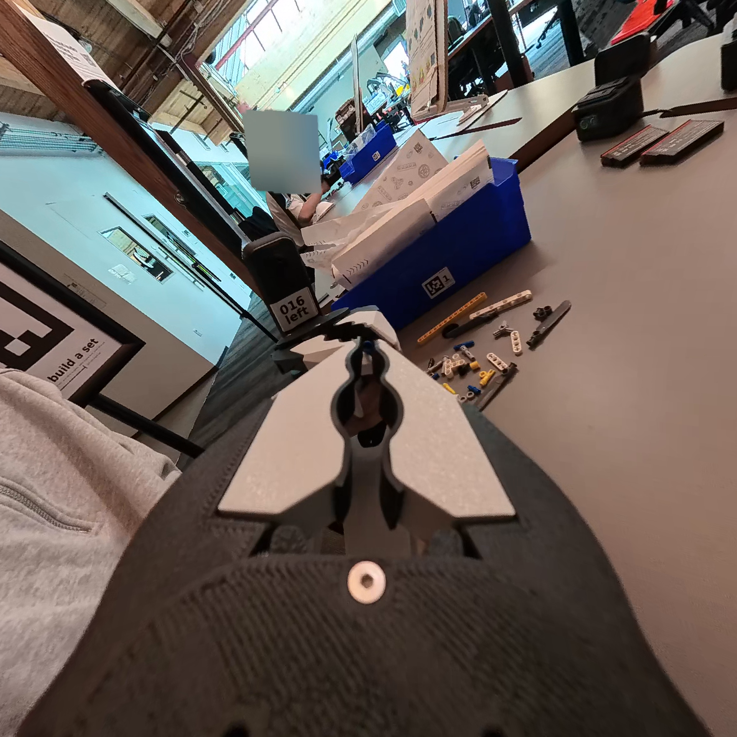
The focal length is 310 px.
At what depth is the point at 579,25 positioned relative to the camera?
7.446ft

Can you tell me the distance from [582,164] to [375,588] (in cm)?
61.2

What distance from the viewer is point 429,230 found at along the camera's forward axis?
1.260 ft

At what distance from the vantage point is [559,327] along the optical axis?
0.979ft

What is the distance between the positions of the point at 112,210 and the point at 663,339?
574.1 cm

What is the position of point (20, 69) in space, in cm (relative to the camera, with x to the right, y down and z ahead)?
(-134.4, -115.3, 119.3)

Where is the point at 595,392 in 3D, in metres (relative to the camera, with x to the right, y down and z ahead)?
(0.175, 0.019, 0.239)

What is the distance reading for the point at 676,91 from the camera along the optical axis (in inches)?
16.87

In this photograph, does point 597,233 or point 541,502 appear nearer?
point 541,502

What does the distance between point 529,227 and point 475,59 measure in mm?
4408

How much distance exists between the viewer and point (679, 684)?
0.137 m

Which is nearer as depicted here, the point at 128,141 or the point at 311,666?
the point at 311,666

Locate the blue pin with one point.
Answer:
(369, 346)

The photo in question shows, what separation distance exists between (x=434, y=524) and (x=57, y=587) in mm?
286

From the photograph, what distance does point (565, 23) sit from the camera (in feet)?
7.108

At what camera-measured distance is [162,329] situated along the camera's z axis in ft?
12.154

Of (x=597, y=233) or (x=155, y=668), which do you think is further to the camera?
(x=597, y=233)

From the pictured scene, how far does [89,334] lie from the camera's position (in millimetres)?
524
